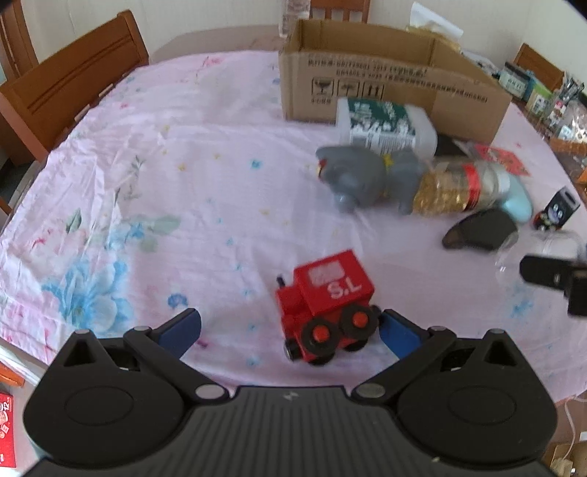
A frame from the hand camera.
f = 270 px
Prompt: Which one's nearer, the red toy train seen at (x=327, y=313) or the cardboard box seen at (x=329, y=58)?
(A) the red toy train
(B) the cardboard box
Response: A

